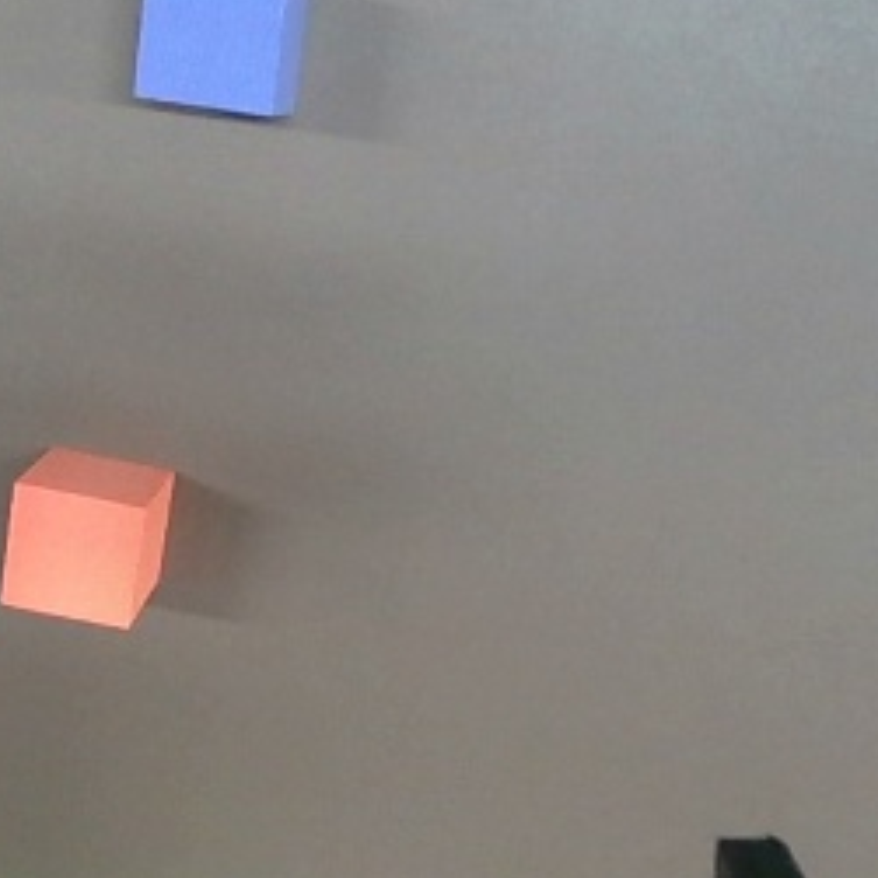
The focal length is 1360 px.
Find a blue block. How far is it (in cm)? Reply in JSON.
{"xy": [225, 26], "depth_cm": 56.3}
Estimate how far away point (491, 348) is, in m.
0.642
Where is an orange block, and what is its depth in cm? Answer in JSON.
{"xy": [85, 557], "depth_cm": 61.3}
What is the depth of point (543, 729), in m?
0.681
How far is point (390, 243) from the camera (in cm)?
63.6
